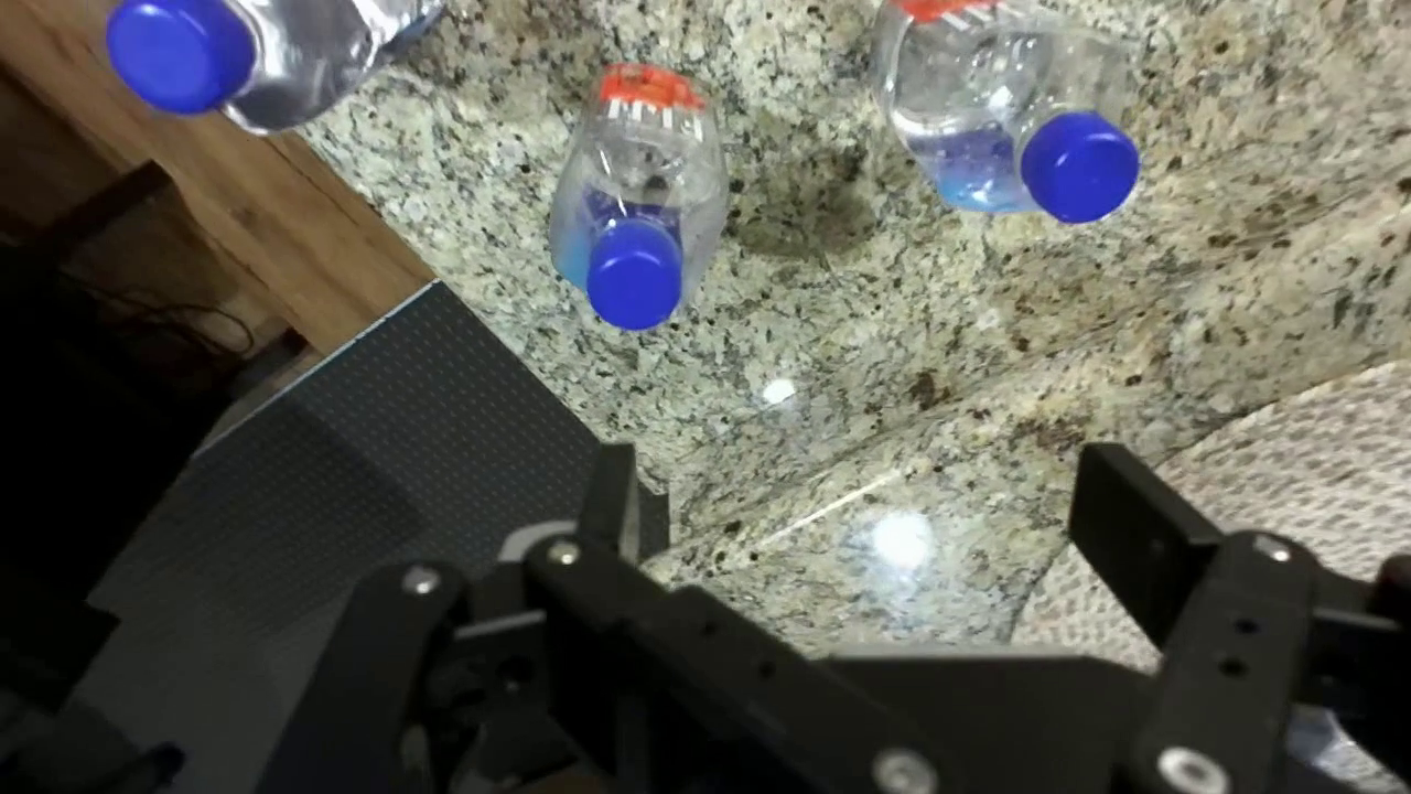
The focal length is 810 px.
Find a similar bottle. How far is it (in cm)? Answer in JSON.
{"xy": [1001, 84], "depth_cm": 26.8}
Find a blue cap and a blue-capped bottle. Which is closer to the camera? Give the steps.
Blue cap: pixel (1080, 161), depth ≈ 24.1 cm
Blue-capped bottle: pixel (644, 191), depth ≈ 28.8 cm
Compare the depths: 24.1 < 28.8
Closer to the camera: blue cap
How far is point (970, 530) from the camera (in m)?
0.42
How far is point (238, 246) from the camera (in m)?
1.34
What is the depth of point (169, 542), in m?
1.71
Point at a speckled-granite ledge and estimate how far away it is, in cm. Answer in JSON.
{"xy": [933, 315], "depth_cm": 47.6}
